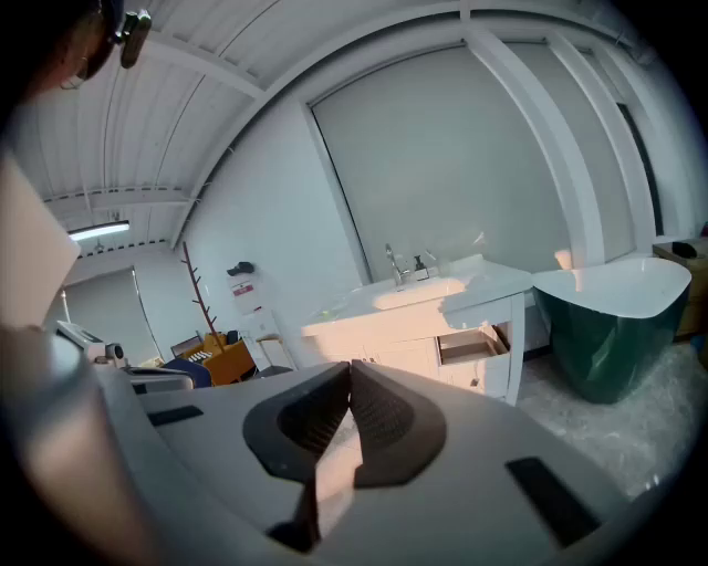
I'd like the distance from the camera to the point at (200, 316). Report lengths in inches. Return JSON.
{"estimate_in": 105.5}
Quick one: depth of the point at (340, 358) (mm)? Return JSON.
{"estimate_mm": 768}
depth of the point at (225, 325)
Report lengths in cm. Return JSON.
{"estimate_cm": 222.7}
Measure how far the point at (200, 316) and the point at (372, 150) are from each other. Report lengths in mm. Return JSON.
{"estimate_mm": 4045}
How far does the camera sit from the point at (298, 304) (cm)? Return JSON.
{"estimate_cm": 144.5}
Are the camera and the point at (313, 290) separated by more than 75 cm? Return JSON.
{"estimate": true}
